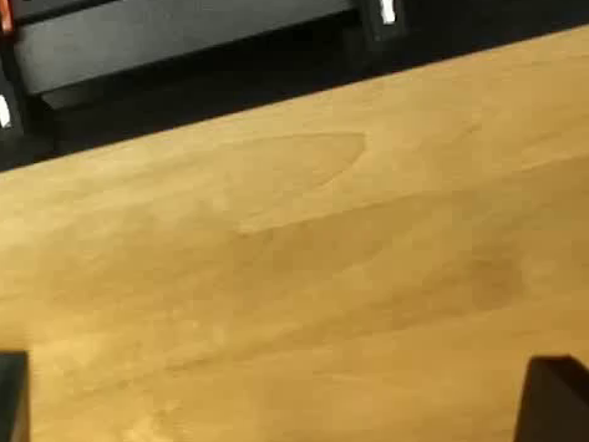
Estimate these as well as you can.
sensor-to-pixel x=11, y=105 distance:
54.1 centimetres
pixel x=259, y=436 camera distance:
56.5 centimetres
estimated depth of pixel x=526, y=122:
56.6 centimetres
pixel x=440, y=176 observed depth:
56.4 centimetres
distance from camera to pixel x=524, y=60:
56.5 centimetres
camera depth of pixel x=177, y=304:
55.6 centimetres
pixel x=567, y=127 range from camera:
56.8 centimetres
